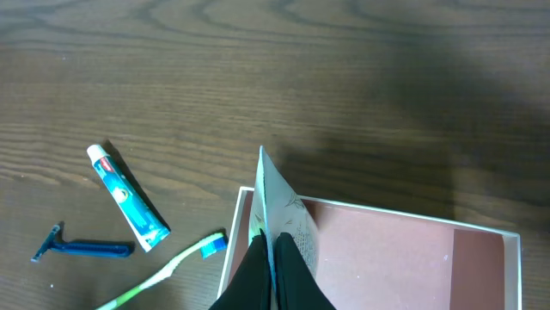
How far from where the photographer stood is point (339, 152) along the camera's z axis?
11.90 inches

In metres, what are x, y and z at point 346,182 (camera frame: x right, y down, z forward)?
(0.078, 0.031, 0.294)

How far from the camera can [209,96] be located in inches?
13.71

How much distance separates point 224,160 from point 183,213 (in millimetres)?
77

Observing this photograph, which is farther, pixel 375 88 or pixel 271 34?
pixel 271 34

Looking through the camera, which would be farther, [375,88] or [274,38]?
[274,38]

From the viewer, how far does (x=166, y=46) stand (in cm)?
37.7

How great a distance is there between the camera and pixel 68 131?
14.84 inches

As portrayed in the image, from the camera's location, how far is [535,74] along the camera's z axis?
28.3cm

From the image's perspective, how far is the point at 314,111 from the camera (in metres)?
0.32

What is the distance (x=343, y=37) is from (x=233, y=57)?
13.7 cm

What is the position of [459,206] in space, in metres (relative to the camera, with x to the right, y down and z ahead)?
(0.182, 0.051, 0.269)

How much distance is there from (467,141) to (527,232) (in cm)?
9.6

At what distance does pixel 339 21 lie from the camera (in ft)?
1.11

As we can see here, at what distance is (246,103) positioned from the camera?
0.34 m

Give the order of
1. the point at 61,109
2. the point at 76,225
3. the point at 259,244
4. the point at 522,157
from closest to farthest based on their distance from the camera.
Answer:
the point at 259,244 → the point at 522,157 → the point at 76,225 → the point at 61,109

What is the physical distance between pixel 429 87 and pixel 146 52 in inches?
14.13
